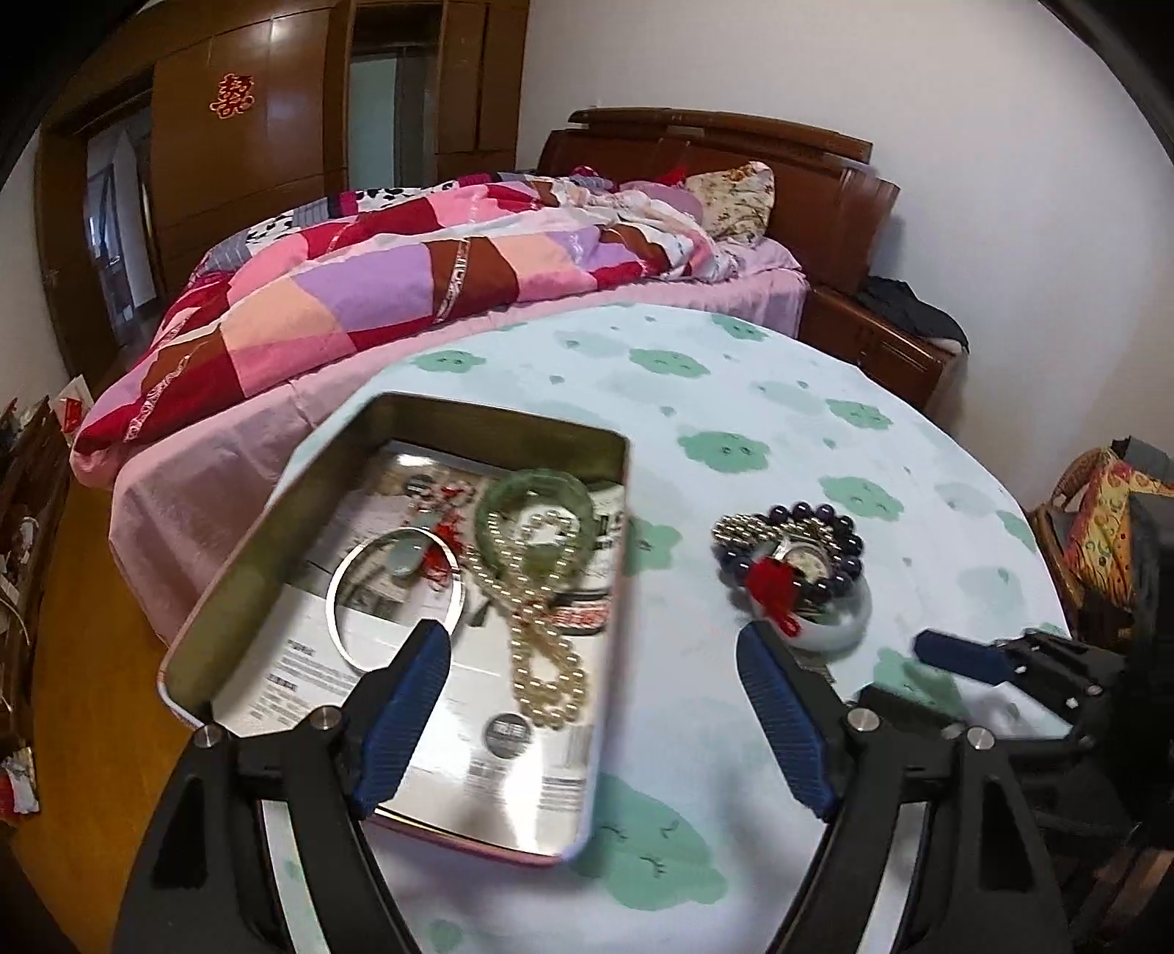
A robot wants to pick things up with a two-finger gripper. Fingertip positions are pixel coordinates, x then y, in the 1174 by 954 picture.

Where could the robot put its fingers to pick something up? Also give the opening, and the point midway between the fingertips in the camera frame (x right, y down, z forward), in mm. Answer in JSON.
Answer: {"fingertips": [[544, 697], [627, 743]], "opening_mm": 34, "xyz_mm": [-2, 76, 148]}

